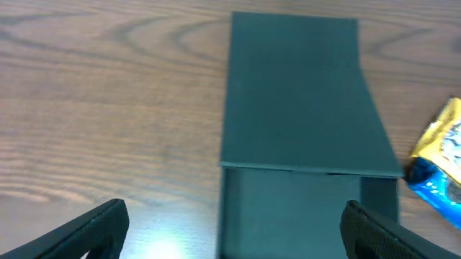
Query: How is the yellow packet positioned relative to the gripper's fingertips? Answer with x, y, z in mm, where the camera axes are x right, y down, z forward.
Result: (279, -9, 219)
